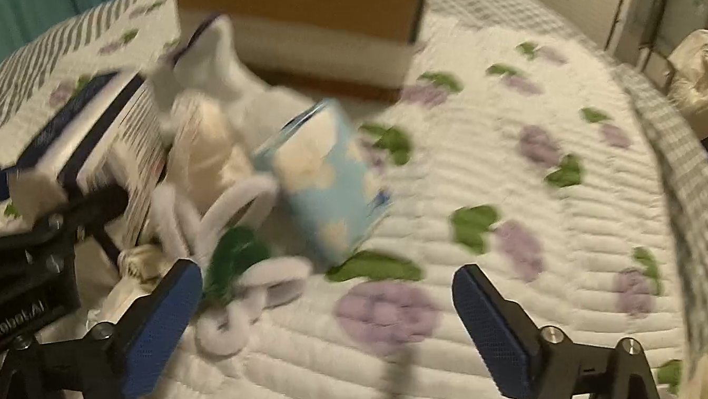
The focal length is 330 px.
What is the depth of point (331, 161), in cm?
16.3
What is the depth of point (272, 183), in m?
0.147
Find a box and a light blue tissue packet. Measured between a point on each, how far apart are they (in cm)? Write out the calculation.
Box: pixel (324, 14), depth ≈ 22.5 cm
Light blue tissue packet: pixel (335, 197), depth ≈ 16.3 cm
Gap in the image plane ≈ 13.1 cm
Depth gap = 22.5 - 16.3 = 6.2 cm
Straight-line distance = sqrt(gap in the image plane^2 + depth gap^2) = sqrt(13.1^2 + 6.2^2) = 14.5 cm
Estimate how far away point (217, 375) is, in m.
0.115
